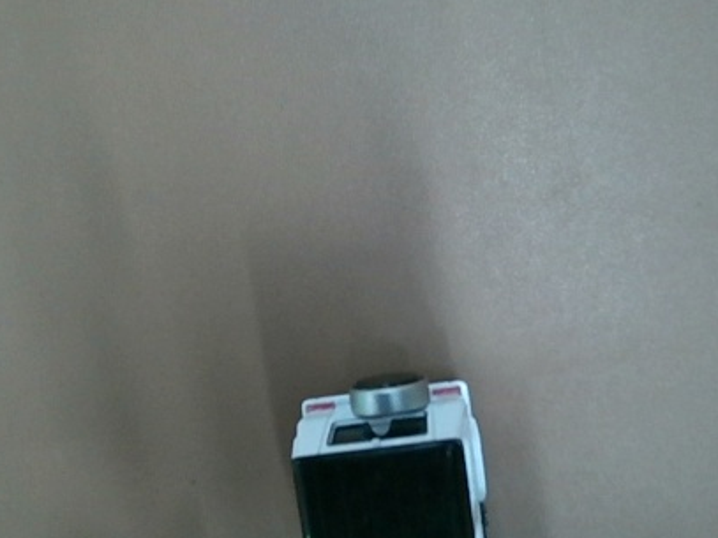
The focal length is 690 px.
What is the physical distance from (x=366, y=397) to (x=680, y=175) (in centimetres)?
11.5

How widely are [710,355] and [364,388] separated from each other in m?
0.109

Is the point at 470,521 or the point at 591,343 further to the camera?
the point at 591,343

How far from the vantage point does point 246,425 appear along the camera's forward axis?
0.216 metres

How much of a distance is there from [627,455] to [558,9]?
0.137m

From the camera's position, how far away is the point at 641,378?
20.4cm

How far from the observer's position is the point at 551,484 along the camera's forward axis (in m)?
0.208

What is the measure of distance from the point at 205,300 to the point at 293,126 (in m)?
0.060

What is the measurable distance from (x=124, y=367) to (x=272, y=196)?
0.072 meters

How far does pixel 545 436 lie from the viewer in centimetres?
20.7

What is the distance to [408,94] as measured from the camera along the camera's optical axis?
20.8 centimetres

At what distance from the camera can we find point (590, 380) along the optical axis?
0.205 m

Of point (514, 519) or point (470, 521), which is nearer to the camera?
point (470, 521)

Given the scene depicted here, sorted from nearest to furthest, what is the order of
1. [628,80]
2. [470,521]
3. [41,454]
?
1. [470,521]
2. [628,80]
3. [41,454]

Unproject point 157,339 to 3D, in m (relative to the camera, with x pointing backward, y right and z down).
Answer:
(-0.217, -0.063, 0.022)

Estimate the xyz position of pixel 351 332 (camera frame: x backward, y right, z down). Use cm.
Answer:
(-21.2, -0.2, 2.0)

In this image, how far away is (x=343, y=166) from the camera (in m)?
0.210

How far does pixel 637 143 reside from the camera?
0.202 m

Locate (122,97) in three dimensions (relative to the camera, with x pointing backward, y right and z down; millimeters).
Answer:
(-216, -71, -51)

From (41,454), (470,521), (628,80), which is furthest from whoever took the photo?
(41,454)

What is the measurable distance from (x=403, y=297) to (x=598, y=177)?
0.227 ft

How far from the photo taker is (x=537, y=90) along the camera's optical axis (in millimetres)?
204
